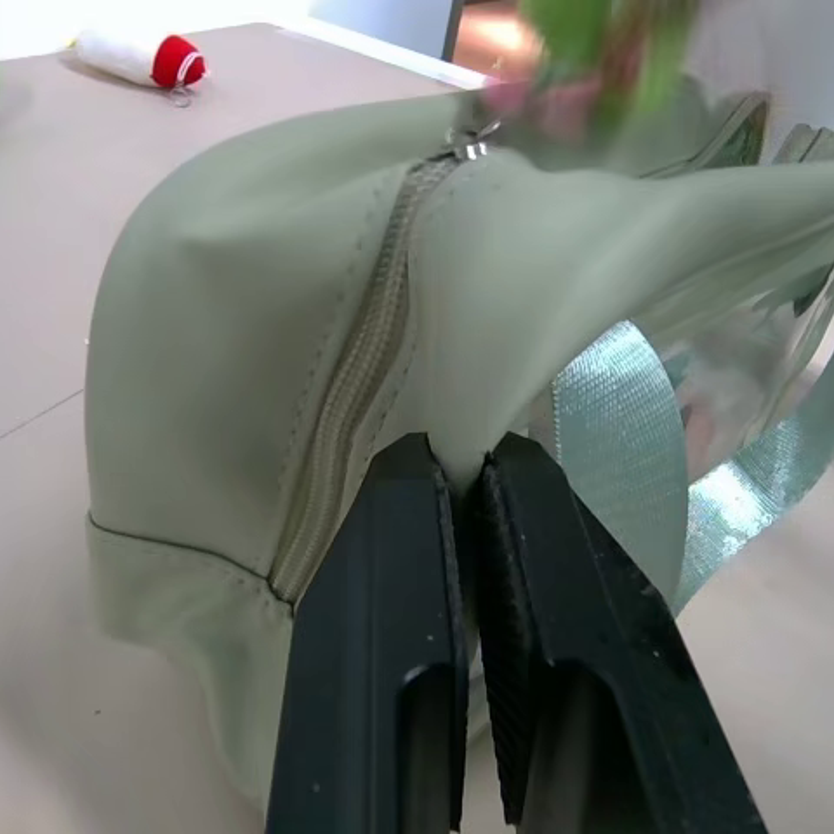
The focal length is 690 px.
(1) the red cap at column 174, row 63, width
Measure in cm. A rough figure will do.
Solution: Around 4cm across.
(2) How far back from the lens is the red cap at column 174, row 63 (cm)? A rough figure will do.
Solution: It's roughly 54cm from the lens.
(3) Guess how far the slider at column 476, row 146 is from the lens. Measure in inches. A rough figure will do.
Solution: It's about 5in away.
